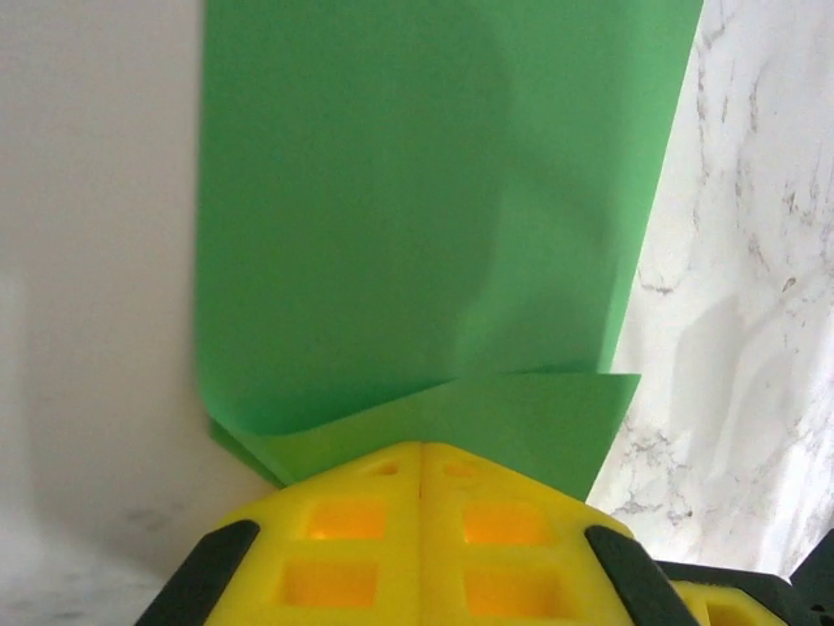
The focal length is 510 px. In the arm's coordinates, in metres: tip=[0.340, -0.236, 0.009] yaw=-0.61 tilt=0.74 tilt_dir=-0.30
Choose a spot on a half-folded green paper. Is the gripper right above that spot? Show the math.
Half-folded green paper: at (429, 221)
Going straight down, the gripper lands at: (420, 469)
Offset right in the image ≈ 0.000 m
Offset up in the image ≈ 0.047 m
Image right, in the arm's axes = (cos(yaw), sin(yaw)) = (cos(-0.61), sin(-0.61)) = (0.820, -0.573)
Image up, in the arm's axes = (-sin(yaw), cos(yaw)) = (0.573, 0.820)
Move = offset right × image right + offset up × image up = 0.000 × (0.820, -0.573) + 0.047 × (0.573, 0.820) = (0.027, 0.039) m
New position = tip + move = (0.340, -0.236) + (0.027, 0.039) = (0.367, -0.197) m
Length of the move = √(0.027² + 0.039²) = 0.047 m
Lined up (within 0.02 m)? 0.047 ≥ 0.02, so no
